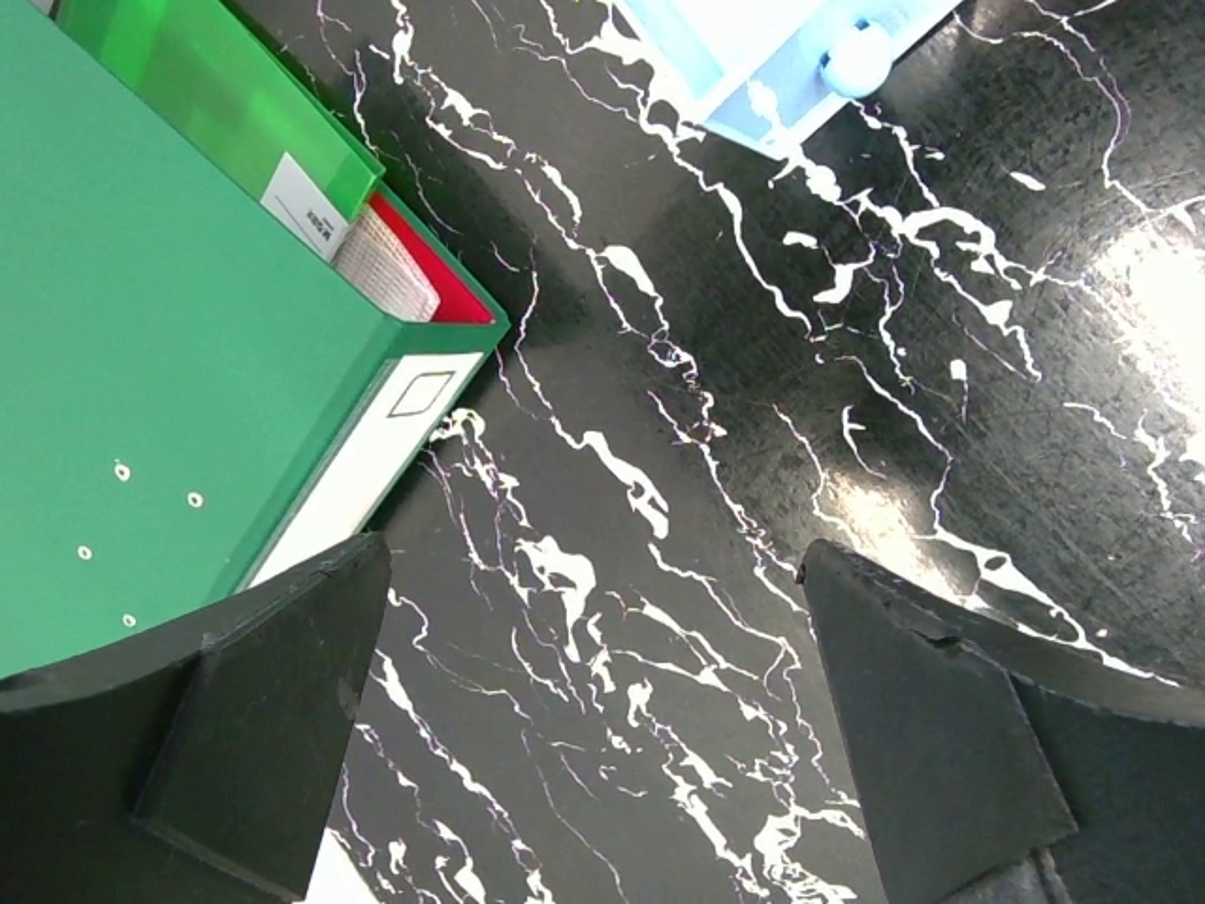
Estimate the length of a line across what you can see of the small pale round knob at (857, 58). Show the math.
Physical size ≈ 1.6 cm
Endpoints: (835, 43), (884, 78)
Size in the image = √((884 - 835)² + (78 - 43)²) = 60 px
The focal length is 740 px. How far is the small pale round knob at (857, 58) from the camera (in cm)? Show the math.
Distance from the camera = focal length · physical size / size in the image = 740 · 1.6 / 60 = 19.7 cm
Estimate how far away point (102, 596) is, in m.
0.320
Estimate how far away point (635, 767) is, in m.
0.321
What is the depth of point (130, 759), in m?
0.069
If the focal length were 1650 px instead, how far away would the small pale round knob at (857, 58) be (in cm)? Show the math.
Distance from the camera = focal length · physical size / size in the image = 1650 · 1.6 / 60 = 44.0 cm
